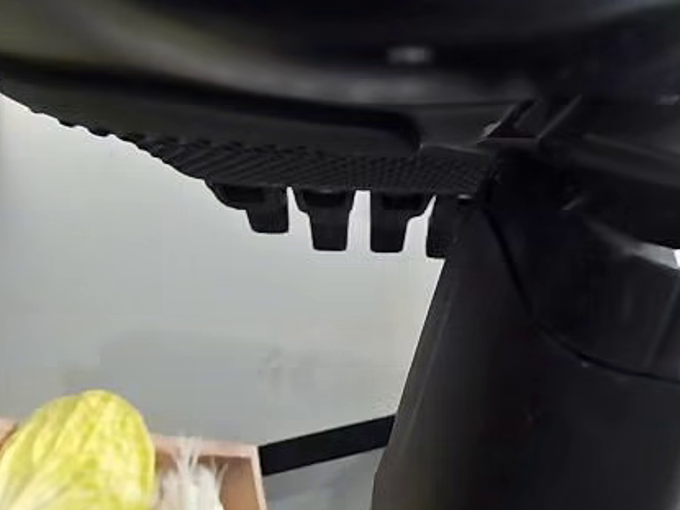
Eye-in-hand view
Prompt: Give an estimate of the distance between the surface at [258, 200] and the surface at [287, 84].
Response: 68 millimetres

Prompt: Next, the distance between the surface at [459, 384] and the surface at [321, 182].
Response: 43 millimetres

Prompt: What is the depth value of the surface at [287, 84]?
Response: 52 millimetres

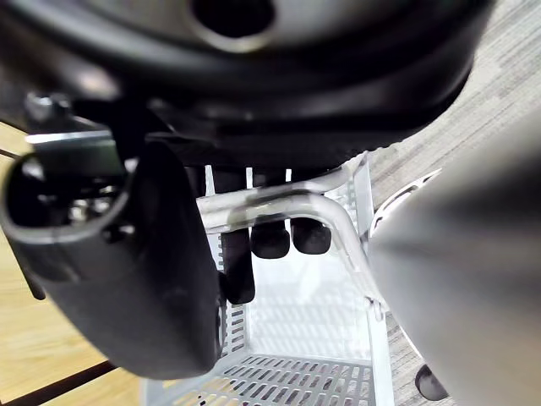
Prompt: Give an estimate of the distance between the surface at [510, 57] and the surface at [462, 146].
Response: 226 millimetres

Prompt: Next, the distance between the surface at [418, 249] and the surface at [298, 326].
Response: 280 millimetres

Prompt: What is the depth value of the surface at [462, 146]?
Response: 582 millimetres

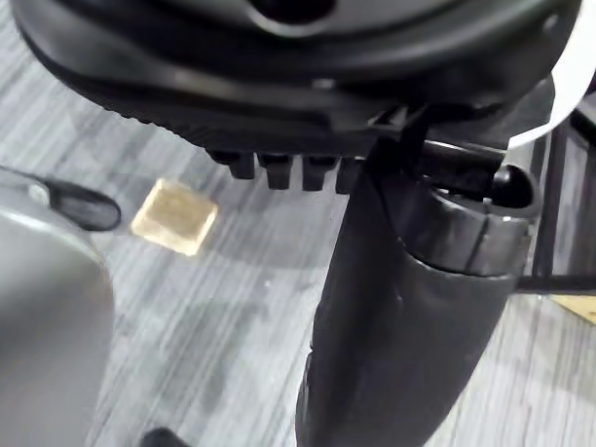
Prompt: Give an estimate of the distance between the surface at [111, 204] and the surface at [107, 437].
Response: 410 millimetres

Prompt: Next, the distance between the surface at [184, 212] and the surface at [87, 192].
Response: 169 millimetres

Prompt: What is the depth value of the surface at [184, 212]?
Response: 585 millimetres

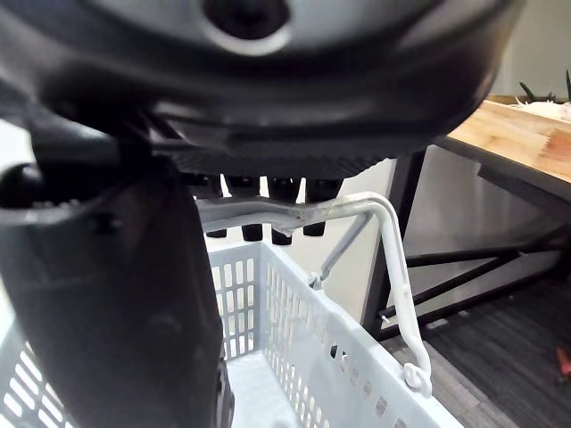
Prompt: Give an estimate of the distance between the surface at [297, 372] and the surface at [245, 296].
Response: 118 millimetres

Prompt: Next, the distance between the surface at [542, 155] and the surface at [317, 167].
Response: 537 millimetres

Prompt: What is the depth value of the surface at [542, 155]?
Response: 428 millimetres

